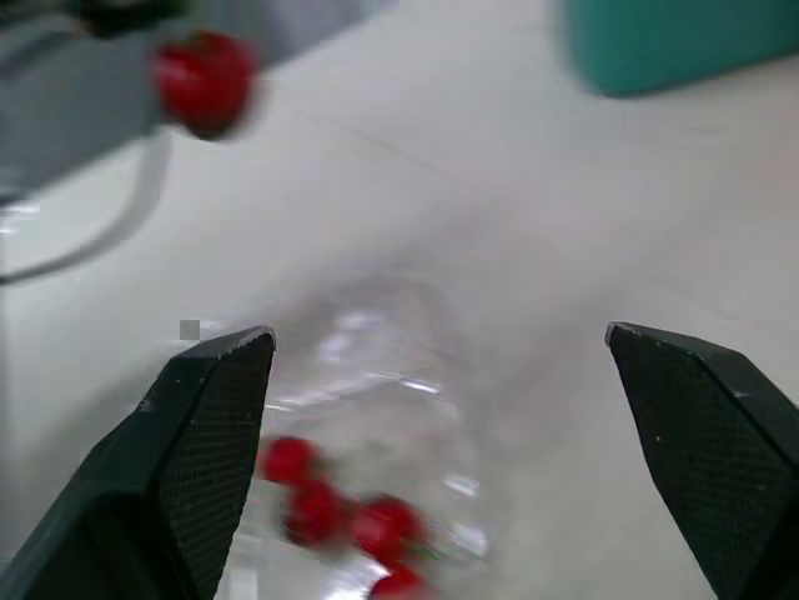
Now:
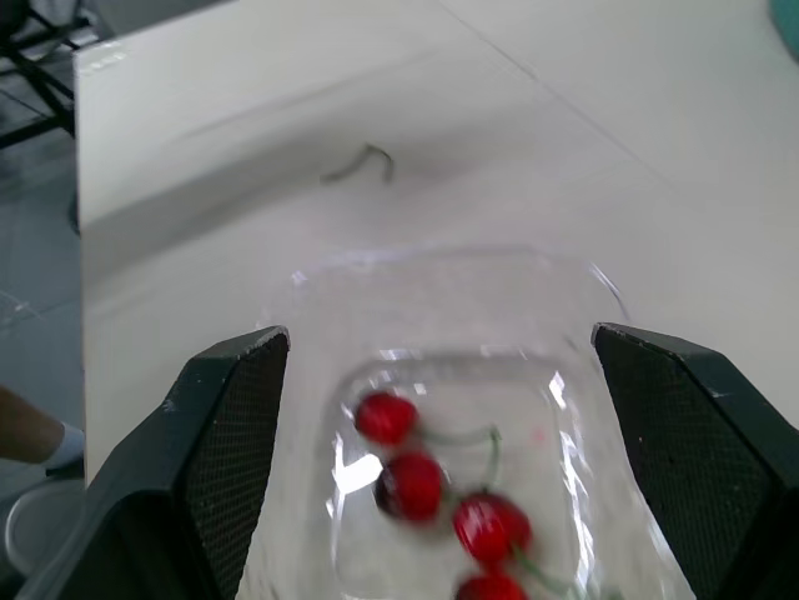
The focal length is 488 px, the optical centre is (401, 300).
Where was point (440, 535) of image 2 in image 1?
[344, 547]
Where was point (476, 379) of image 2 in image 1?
[366, 406]
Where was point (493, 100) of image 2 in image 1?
[364, 175]
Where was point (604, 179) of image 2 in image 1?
[459, 217]
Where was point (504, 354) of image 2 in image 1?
[388, 378]
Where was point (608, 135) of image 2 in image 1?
[459, 182]
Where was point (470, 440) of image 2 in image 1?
[365, 459]
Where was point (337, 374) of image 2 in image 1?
hidden
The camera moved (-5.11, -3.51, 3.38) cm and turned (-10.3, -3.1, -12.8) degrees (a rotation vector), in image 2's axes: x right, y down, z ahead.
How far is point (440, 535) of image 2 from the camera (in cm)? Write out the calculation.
In image 1: (344, 547)
Lens distortion: small
With the camera's turn undone = (344, 547) rotated by (10.3, 3.1, 12.8) degrees = (333, 430)
Disparity in x = 333 - 440 = -107 px
Pixels from centre = 333 - 401 = -68 px
Depth = (focal length × move right - pixels from centre × move ahead) / disparity = (488 × (-5.11) - (-68) × 3.38) / (-107) = (-2493.68 - (-229.84)) / (-107) = -2263.84 / (-107) = 21.2 cm
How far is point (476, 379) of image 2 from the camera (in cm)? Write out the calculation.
In image 1: (366, 406)
Lens distortion: small
With the camera's turn undone = (366, 406) rotated by (10.3, 3.1, 12.8) degrees = (380, 310)
Disparity in x = 380 - 476 = -96 px
Pixels from centre = 380 - 401 = -21 px
Depth = (focal length × move right - pixels from centre × move ahead) / disparity = (488 × (-5.11) - (-21) × 3.38) / (-96) = (-2493.68 - (-70.98)) / (-96) = -2422.7 / (-96) = 25.2 cm
